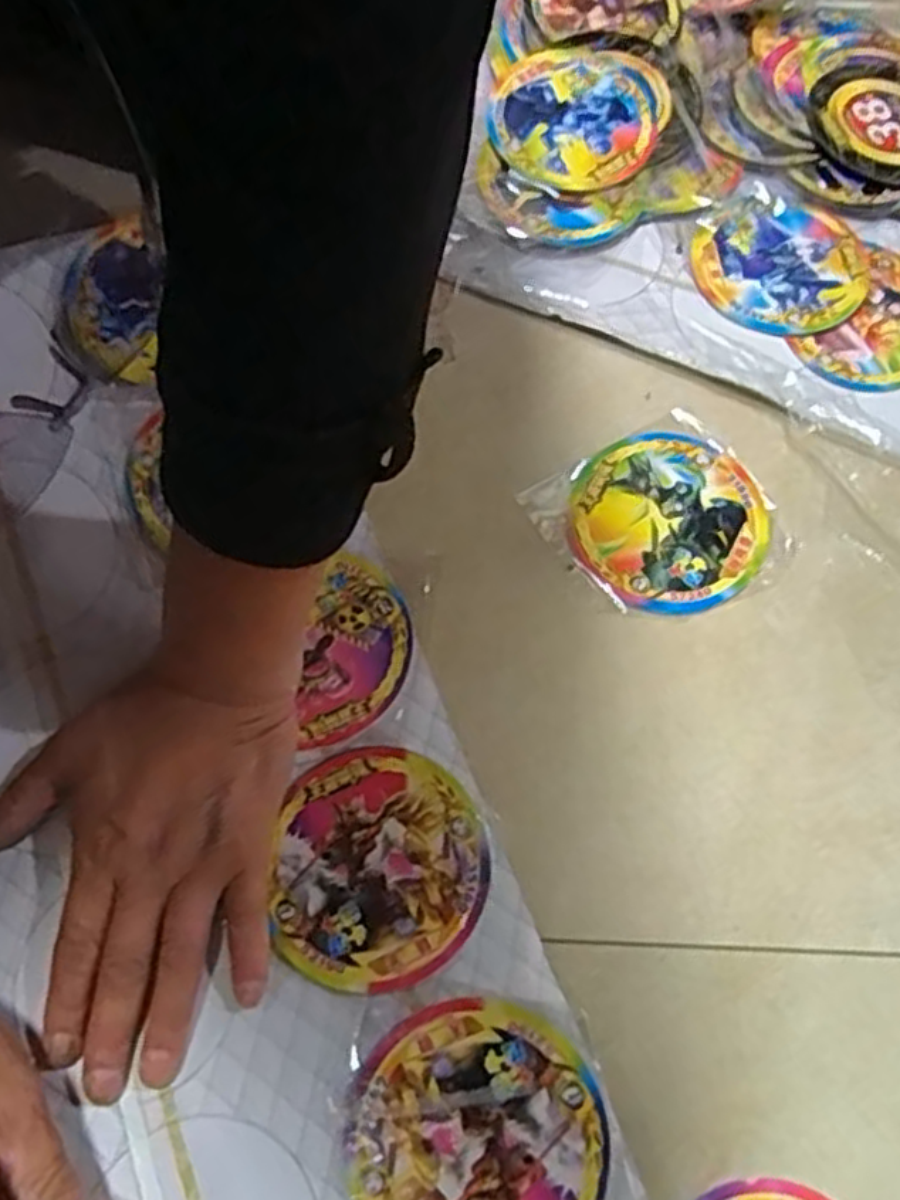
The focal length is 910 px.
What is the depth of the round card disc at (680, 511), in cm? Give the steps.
Edges: (565, 521), (771, 521)
True span ~ 10.2 cm
Apparent span = 771 - 565 = 206 px
Distance from the camera = focal length * true span / apparent span = 910 * 10.2 / 206 = 45.1 cm
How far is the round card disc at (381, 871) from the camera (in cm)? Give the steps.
Edges: (381, 745), (381, 994)
True span ~ 10.4 cm
Apparent span = 994 - 745 = 249 px
Distance from the camera = focal length * true span / apparent span = 910 * 10.4 / 249 = 38.0 cm
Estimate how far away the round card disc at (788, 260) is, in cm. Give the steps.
Edges: (689, 268), (867, 268)
True span ~ 9.9 cm
Apparent span = 867 - 689 = 178 px
Distance from the camera = focal length * true span / apparent span = 910 * 9.9 / 178 = 50.6 cm
